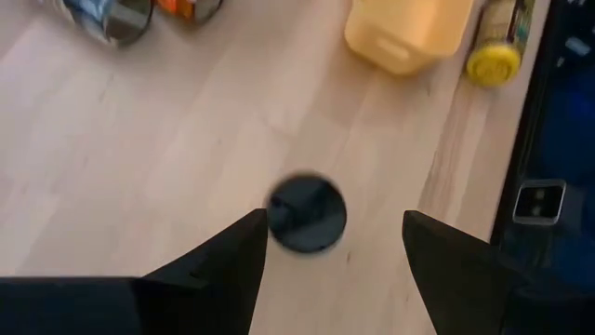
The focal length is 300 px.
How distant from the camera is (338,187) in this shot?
0.289m

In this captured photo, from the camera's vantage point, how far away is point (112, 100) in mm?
251

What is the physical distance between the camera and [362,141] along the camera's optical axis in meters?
0.305

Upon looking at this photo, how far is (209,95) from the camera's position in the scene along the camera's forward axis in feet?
0.895

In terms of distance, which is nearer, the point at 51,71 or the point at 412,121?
the point at 51,71

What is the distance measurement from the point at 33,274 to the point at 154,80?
174 millimetres

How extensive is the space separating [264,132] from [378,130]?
11.9 cm

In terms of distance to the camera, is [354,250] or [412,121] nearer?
[354,250]

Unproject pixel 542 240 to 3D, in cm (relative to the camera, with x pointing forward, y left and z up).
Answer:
(30.8, -25.1, -7.2)

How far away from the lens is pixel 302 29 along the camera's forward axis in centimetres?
31.0

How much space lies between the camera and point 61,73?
24.5 cm

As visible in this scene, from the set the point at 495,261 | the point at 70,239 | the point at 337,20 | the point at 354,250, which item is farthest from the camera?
the point at 337,20

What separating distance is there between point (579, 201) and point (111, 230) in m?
0.439

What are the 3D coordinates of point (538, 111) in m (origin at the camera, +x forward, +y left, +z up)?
(0.368, -0.295, 0.074)

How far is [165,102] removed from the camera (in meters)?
0.262

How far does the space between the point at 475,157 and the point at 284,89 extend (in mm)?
230

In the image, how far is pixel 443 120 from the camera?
1.103ft
